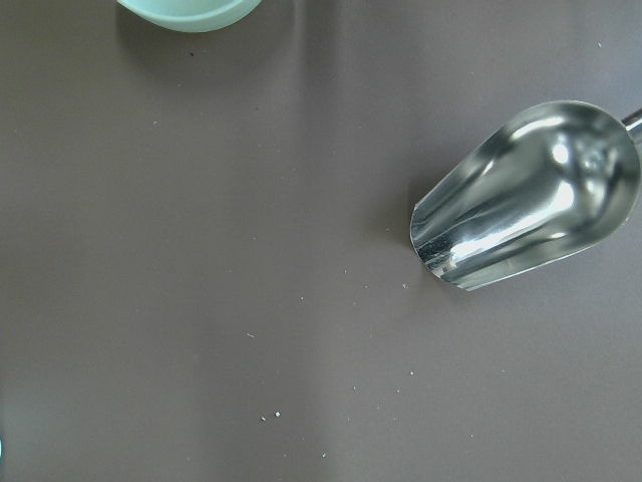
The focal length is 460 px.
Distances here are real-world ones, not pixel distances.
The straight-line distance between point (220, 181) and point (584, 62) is 28.0 cm.
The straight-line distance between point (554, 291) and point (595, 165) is 9.2 cm.
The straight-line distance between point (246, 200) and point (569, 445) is 29.2 cm.
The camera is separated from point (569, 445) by 33.0 cm.
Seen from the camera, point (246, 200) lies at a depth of 34.5 cm.
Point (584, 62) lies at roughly 33.6 cm from the camera.
